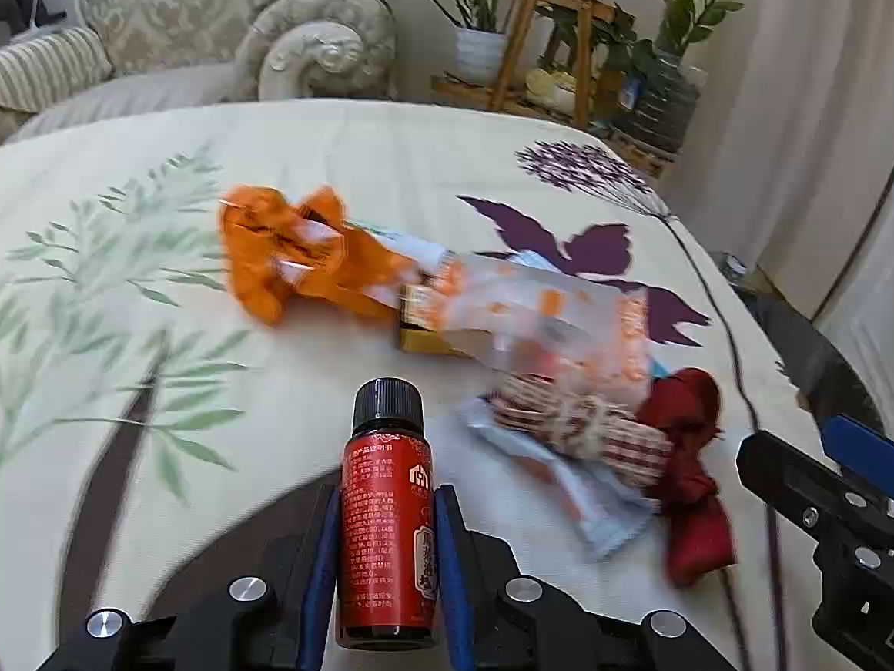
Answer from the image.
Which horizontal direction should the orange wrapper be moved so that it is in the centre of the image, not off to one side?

Right

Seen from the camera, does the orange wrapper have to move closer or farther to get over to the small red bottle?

Closer

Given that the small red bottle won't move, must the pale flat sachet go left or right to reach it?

Left

